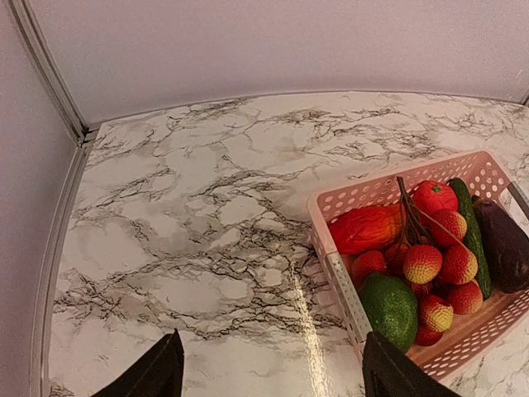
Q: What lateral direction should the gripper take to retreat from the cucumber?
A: left
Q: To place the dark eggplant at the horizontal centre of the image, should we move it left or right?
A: left
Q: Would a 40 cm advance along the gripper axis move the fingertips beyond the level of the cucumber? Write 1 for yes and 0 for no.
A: 1
